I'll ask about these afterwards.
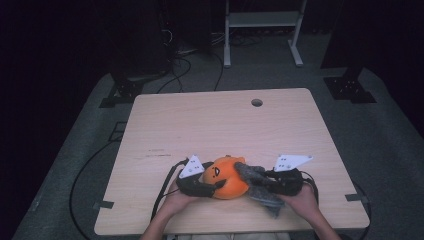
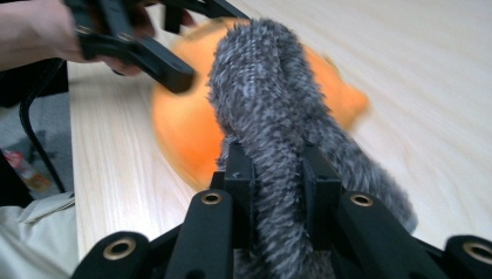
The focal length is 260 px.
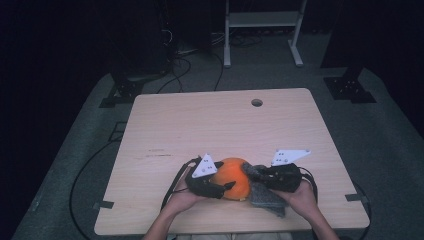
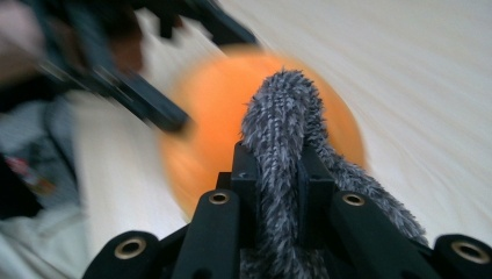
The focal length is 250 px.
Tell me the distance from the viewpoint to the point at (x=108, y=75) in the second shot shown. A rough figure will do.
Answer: 32 cm
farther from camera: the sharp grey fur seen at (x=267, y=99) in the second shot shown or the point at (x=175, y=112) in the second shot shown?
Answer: the point at (x=175, y=112) in the second shot shown
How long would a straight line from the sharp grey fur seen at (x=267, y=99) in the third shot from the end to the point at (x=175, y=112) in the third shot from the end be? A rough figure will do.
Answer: 6 cm
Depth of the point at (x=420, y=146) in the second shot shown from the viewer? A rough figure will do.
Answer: 20 cm
